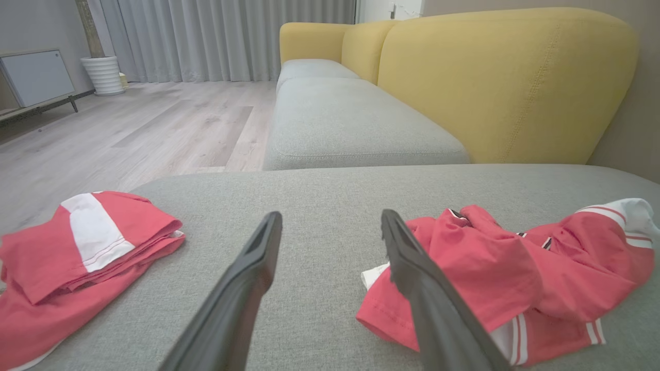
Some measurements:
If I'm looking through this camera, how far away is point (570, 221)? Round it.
Around 26 centimeters.
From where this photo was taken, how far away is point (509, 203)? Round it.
Around 37 centimeters.
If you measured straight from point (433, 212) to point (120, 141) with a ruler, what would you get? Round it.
Around 191 centimeters.
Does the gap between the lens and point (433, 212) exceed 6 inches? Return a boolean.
True
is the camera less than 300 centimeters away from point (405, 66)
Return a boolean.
True
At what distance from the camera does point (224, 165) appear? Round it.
Around 129 centimeters.
